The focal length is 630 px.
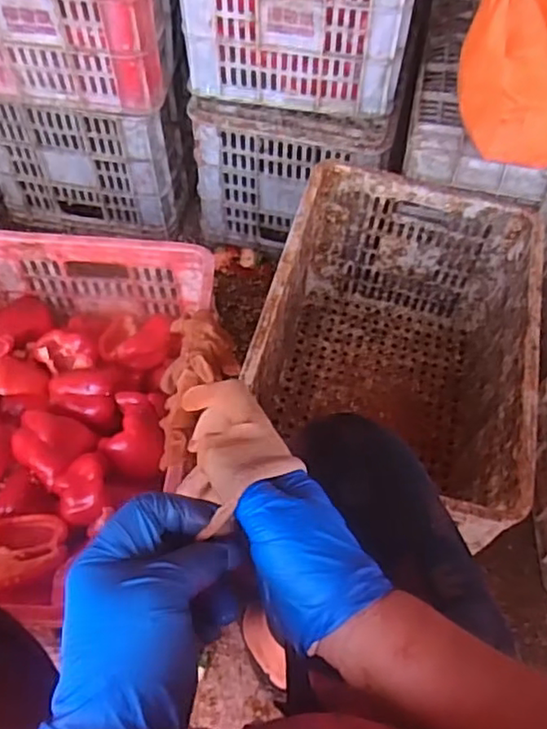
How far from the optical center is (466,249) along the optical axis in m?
1.023

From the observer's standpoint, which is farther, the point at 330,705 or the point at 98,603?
the point at 330,705

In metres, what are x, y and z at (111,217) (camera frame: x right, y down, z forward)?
(-0.313, -0.285, 1.274)

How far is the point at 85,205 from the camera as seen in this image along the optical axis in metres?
1.267

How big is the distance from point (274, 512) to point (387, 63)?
87.6 centimetres

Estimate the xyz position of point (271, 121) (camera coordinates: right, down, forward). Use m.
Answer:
(-0.001, -0.396, 1.064)

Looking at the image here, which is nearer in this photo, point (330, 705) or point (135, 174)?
point (330, 705)

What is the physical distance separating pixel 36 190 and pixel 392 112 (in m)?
0.681

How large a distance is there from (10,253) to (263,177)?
1.470 feet

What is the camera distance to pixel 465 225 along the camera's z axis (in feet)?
3.228

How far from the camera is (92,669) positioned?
0.928 feet

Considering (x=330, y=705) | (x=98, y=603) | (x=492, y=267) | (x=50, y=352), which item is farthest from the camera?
(x=492, y=267)

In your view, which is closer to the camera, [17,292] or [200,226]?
[17,292]

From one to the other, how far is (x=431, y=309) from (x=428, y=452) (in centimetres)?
28.6

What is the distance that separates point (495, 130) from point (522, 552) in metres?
0.621

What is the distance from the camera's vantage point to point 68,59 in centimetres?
100.8

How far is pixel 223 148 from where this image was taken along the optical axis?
110.8cm

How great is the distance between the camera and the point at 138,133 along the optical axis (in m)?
1.111

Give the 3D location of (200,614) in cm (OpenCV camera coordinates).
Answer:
(-3.9, 13.2, 33.2)

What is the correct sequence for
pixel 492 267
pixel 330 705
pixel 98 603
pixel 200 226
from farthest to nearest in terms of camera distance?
pixel 200 226 → pixel 492 267 → pixel 330 705 → pixel 98 603

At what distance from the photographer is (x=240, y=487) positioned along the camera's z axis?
342 millimetres

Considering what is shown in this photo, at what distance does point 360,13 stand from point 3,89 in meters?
0.575

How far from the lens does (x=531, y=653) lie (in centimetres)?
86.5
